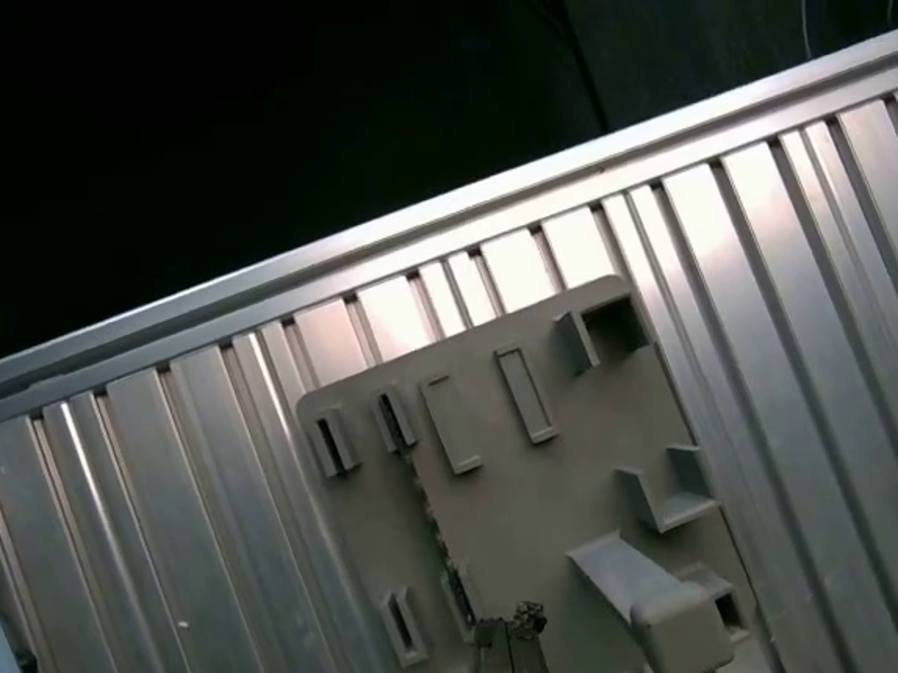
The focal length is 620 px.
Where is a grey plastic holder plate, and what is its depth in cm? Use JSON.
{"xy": [546, 437], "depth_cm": 35.0}
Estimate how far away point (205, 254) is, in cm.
117.6
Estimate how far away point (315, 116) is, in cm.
119.6
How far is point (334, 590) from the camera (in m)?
0.36
